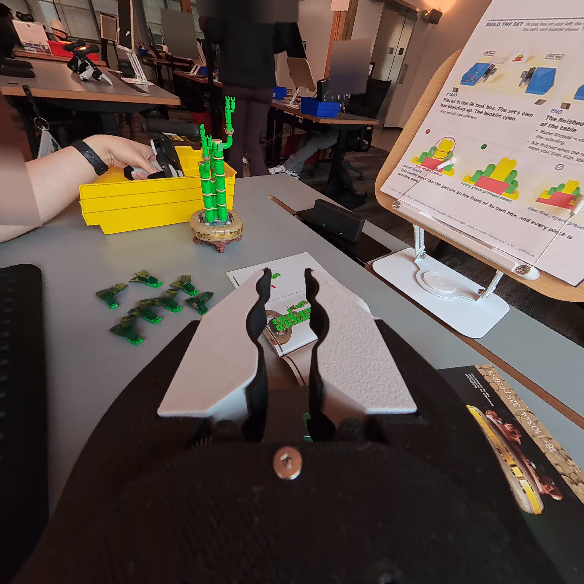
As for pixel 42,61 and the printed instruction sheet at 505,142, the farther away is pixel 42,61.
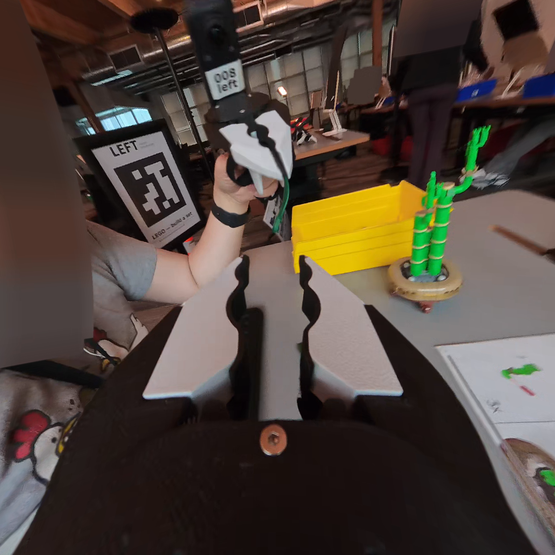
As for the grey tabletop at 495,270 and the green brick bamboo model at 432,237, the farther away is the grey tabletop.
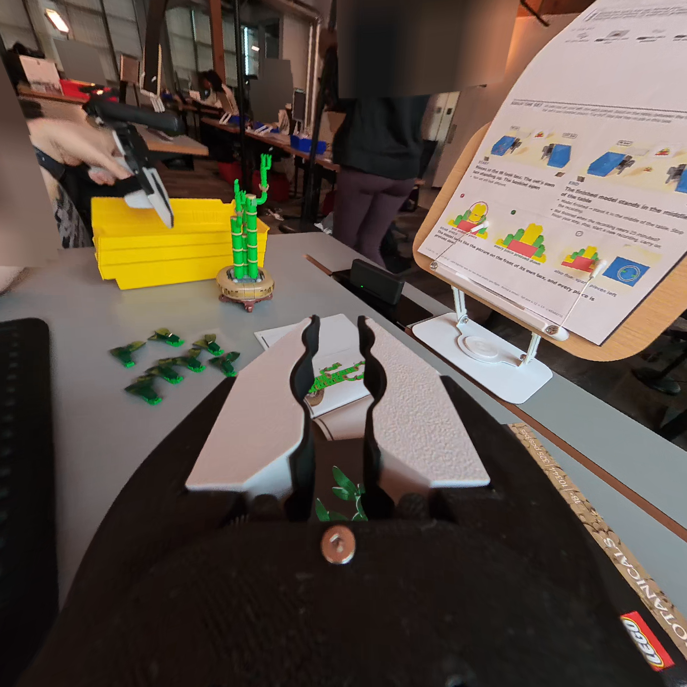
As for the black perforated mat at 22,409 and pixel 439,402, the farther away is the black perforated mat at 22,409.
